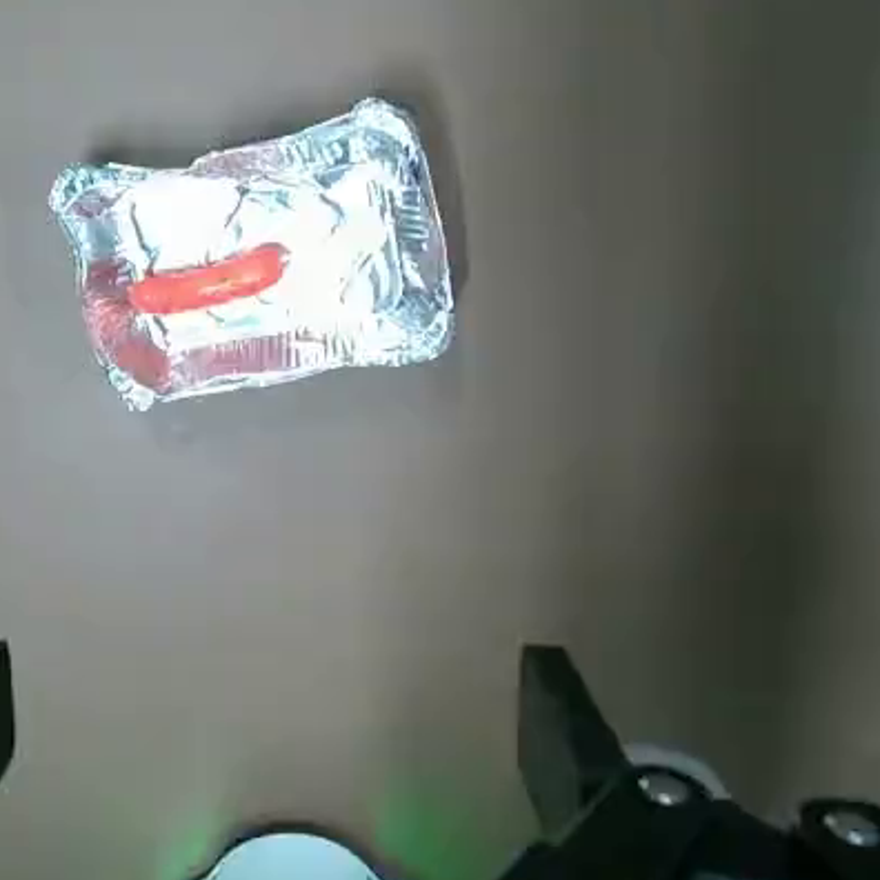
The off-center distance of the small red sausage from the gripper centerline is 4.8 cm left.
Depth-wise, along the approach, the small red sausage lies in front of the fingers by 41.0 cm.
